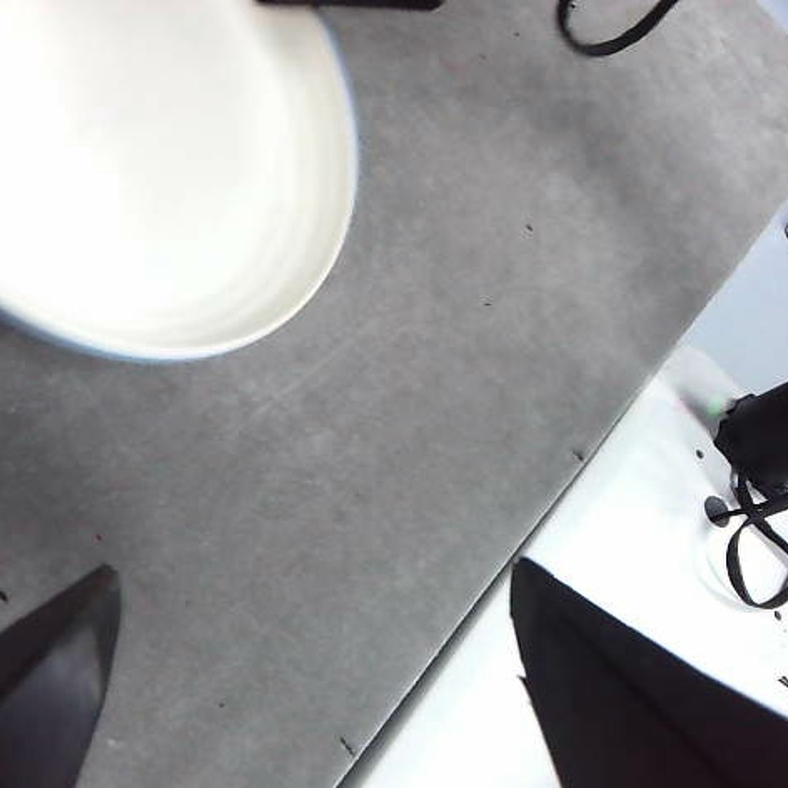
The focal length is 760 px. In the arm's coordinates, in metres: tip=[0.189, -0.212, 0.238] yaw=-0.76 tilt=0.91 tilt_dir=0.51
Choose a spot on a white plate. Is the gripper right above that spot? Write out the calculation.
White plate: pixel (90, 159)
Going straight down, the gripper lands at: (133, 723)
Gap right in the picture ≈ -0.051 m
Gap up in the picture ≈ 0.216 m
Picture right, in the arm's axes = (cos(yaw), sin(yaw)) = (cos(-0.76), sin(-0.76)) = (0.725, -0.689)
Picture up, in the arm's axes = (-sin(yaw), cos(yaw)) = (0.689, 0.725)
Move = gap right · picture right + gap up · picture up = -0.051 · (0.725, -0.689) + 0.216 · (0.689, 0.725) = (0.112, 0.192) m
New position = tip + move = (0.189, -0.212) + (0.112, 0.192) = (0.301, -0.020) m
Distance to move = √(0.112² + 0.192²) = 0.222 m
Lined up (within 0.02 m)? 0.222 ≥ 0.02, so no
